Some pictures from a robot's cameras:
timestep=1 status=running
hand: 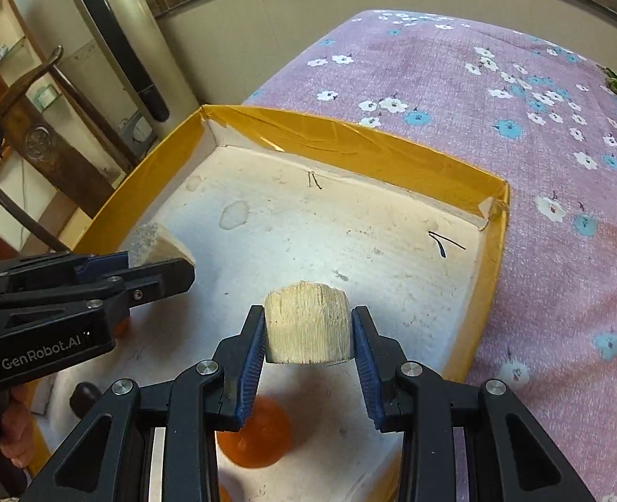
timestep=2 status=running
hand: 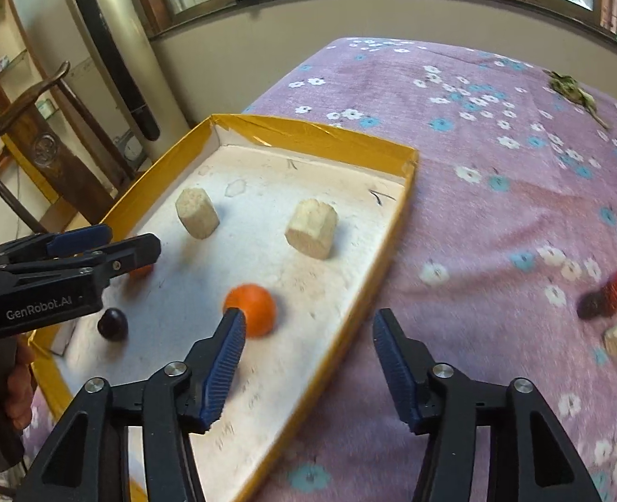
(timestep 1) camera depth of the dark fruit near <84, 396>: 12 centimeters
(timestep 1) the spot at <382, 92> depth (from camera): 24 centimeters
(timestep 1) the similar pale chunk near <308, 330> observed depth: 10 centimeters
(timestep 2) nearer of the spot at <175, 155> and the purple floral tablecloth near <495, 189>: the purple floral tablecloth near <495, 189>
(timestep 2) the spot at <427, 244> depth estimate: 20 centimeters
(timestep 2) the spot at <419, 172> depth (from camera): 24 centimeters
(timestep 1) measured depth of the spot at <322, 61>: 29 centimeters
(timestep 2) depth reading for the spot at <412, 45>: 43 centimeters
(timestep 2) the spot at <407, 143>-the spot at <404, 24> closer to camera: the spot at <407, 143>
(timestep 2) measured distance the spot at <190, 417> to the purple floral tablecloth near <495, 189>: 27 centimeters
